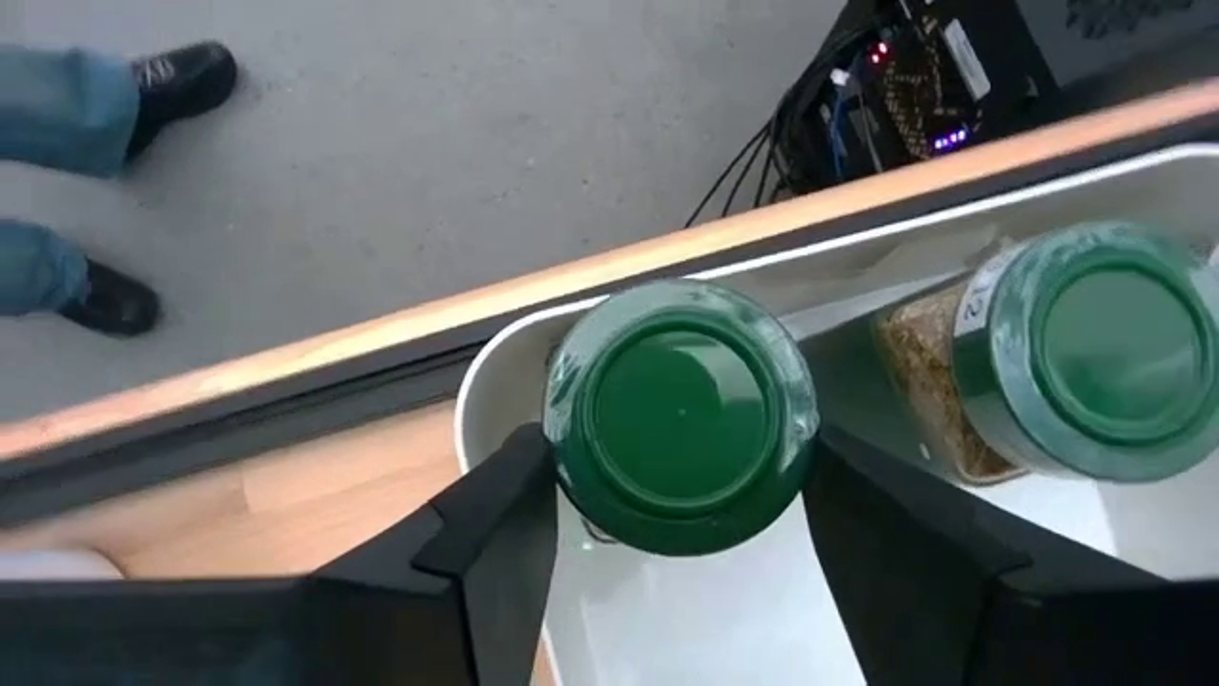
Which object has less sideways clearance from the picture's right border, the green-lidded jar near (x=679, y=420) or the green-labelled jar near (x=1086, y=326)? The green-labelled jar.
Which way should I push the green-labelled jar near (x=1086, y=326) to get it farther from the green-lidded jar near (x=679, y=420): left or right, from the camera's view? Right.
